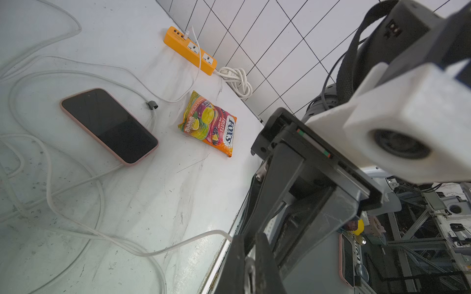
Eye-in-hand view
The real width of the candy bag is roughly 14.2 cm.
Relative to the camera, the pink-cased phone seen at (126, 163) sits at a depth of 29.5 cm.
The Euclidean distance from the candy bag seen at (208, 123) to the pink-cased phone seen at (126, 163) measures 19.6 cm.
